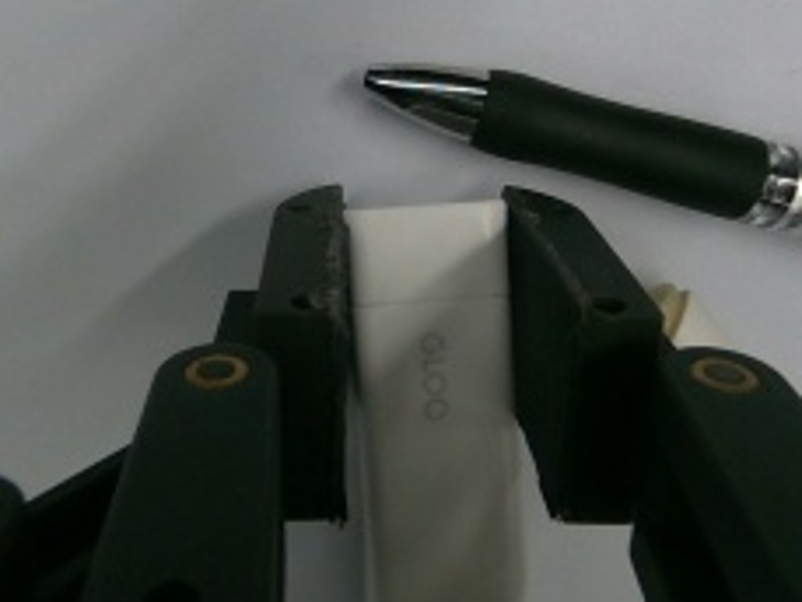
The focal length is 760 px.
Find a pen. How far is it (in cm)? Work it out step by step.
Location: (740, 176)
Edges: (728, 216), (750, 139)
Size in pixels = sqrt((750 - 728)^2 + (216 - 139)^2) = 80 px
True size: about 1.1 cm
Distance = focal length * true size / size in pixels = 760 * 1.1 / 80 = 10.5 cm
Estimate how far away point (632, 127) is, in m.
0.099
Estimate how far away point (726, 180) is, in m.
0.099
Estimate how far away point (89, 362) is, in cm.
11.0
